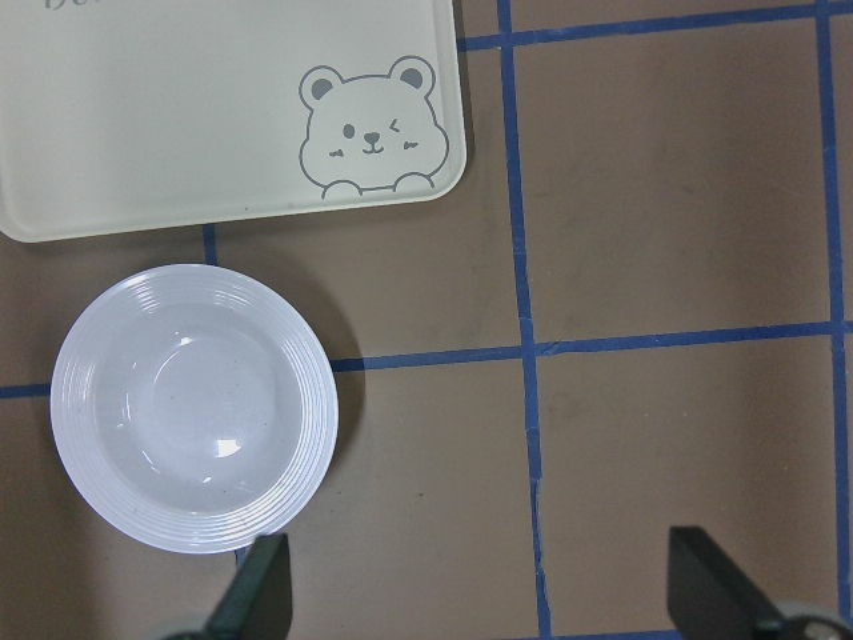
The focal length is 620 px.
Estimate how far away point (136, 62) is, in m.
0.481
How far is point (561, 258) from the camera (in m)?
0.480
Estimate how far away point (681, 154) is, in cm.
47.0
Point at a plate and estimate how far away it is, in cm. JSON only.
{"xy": [193, 407], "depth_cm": 49.9}
